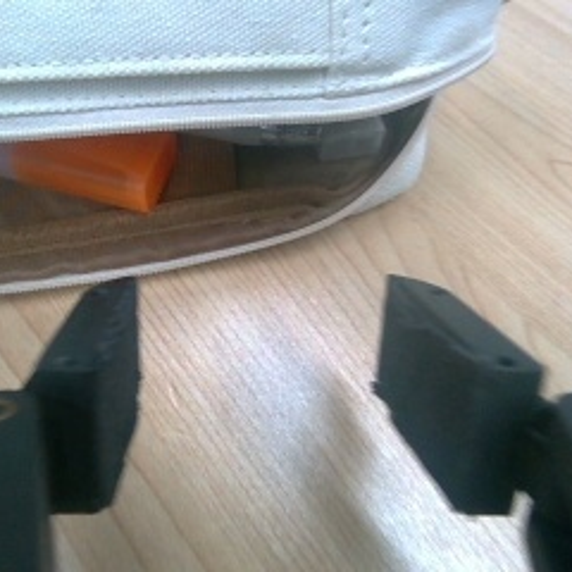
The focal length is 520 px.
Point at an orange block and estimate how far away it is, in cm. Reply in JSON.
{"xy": [96, 168], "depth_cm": 13.9}
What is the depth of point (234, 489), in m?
0.122
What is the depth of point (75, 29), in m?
0.101
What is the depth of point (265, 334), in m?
0.138
